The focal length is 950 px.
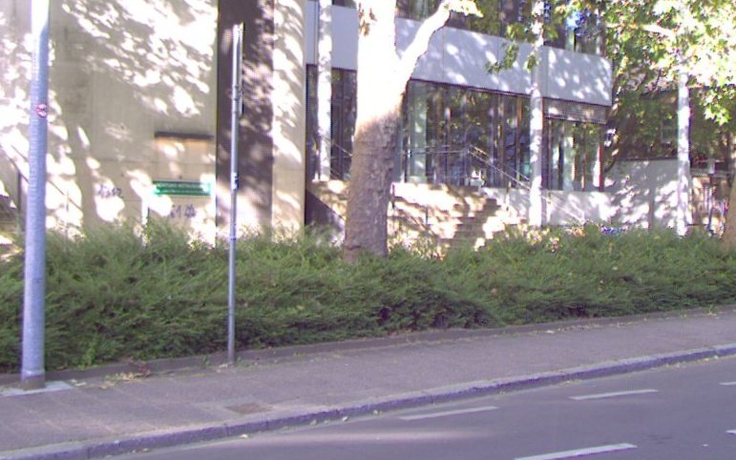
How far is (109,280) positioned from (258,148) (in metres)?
10.0

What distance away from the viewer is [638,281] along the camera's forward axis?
14.4 m

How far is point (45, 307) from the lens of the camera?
8720 mm

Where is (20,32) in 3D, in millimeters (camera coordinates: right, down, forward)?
(-6049, -3306, 16399)

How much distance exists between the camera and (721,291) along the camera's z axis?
50.8ft

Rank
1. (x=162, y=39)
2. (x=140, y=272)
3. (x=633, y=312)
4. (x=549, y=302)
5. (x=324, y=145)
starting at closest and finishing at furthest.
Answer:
1. (x=140, y=272)
2. (x=549, y=302)
3. (x=633, y=312)
4. (x=162, y=39)
5. (x=324, y=145)

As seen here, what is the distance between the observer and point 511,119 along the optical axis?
37090 mm

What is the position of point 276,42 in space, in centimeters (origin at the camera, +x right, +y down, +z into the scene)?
(-188, -370, 1937)

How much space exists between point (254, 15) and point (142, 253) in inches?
378

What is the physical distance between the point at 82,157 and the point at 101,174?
17.1 inches

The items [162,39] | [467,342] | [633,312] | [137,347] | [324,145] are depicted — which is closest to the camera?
[137,347]

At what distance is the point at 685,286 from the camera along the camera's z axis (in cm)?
1491

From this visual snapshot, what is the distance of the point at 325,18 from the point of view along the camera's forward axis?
21.4 metres

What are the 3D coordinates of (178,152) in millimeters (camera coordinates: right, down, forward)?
(-3604, -1425, 17977)

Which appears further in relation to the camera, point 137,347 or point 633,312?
point 633,312

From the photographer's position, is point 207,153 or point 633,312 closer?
point 633,312

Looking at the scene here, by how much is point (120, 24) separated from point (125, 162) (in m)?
2.42

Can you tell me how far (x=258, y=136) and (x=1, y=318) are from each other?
36.3 ft

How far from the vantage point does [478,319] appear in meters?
12.0

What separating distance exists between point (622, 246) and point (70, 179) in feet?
31.4

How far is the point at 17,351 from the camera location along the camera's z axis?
8.19 metres

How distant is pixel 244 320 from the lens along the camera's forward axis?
9.59m

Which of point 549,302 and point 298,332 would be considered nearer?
point 298,332
